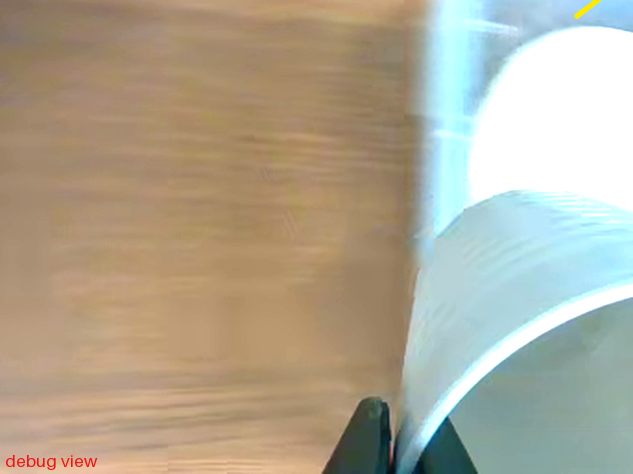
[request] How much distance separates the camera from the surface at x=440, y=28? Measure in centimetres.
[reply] 41.3
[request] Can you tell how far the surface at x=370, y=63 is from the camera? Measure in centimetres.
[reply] 40.4
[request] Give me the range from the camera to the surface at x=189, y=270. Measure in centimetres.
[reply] 37.4
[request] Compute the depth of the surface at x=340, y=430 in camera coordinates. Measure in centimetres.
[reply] 36.3
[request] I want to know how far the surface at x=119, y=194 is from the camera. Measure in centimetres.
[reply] 37.9
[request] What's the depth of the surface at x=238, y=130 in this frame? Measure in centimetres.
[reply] 39.0
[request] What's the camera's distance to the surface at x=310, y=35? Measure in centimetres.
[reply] 40.5
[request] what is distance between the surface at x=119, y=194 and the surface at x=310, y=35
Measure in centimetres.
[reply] 16.0
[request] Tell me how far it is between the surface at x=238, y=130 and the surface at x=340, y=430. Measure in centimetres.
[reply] 19.6
